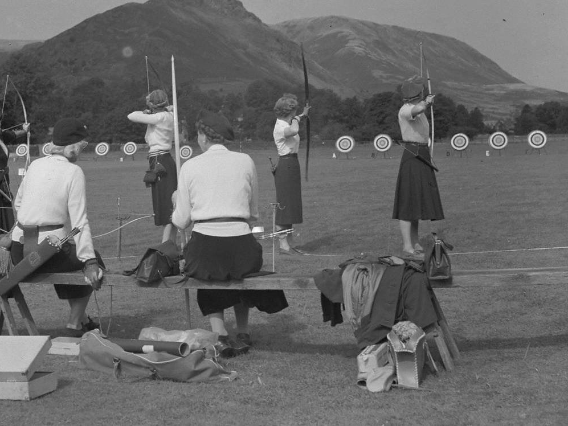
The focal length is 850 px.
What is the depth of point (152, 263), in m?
5.898
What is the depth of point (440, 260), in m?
5.418
